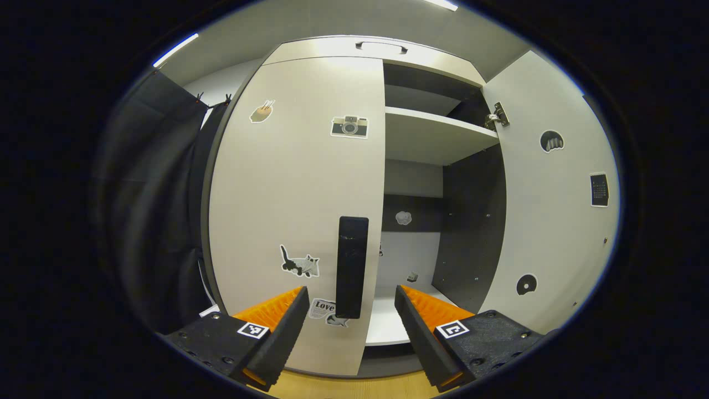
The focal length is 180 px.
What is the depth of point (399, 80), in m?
0.312
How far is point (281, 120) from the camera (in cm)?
22.4
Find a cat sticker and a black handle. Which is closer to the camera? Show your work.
Cat sticker: at (301, 266), depth ~ 21.2 cm
Black handle: at (353, 225), depth ~ 17.9 cm
Depths: 17.9 < 21.2
Closer to the camera: black handle
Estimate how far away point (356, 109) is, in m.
0.229
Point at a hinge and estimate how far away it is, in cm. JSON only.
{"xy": [491, 121], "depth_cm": 24.6}
